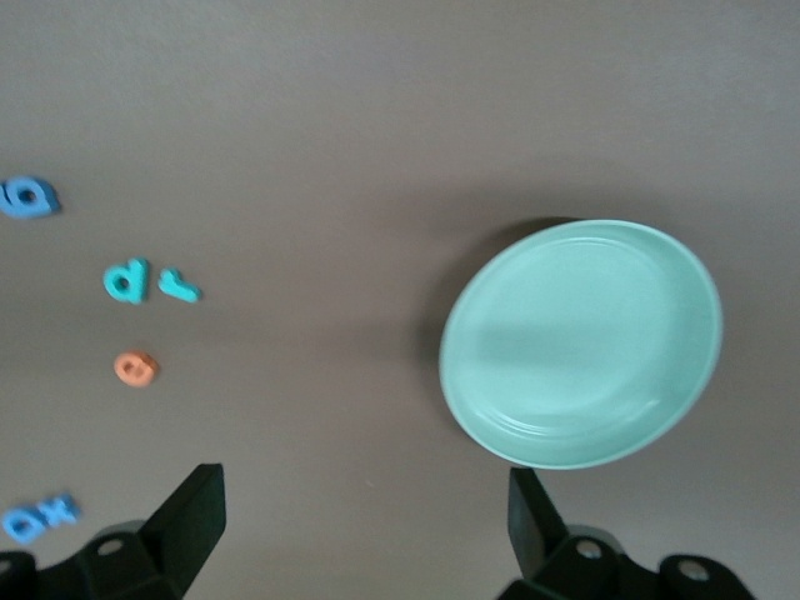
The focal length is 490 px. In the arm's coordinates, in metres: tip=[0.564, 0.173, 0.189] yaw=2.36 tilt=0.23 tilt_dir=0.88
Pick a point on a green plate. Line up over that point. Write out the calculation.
Green plate: pixel (581, 340)
Where the gripper would land: (378, 292)
Offset right in the picture ≈ 0.150 m
Offset up in the picture ≈ -0.040 m
Picture right, in the arm's axes = (cos(yaw), sin(yaw)) = (cos(2.36), sin(2.36)) = (-0.710, 0.704)
Picture up, in the arm's axes = (-sin(yaw), cos(yaw)) = (-0.704, -0.710)
Move = offset right · picture right + offset up · picture up = 0.150 · (-0.710, 0.704) + (-0.040) · (-0.704, -0.710) = (-0.078, 0.134) m
New position = tip + move = (0.564, 0.173) + (-0.078, 0.134) = (0.486, 0.307) m
Length of the move = √((-0.078)² + 0.134²) = 0.155 m
Lined up before moving (within 0.02 m)? 0.155 ≥ 0.02, so no
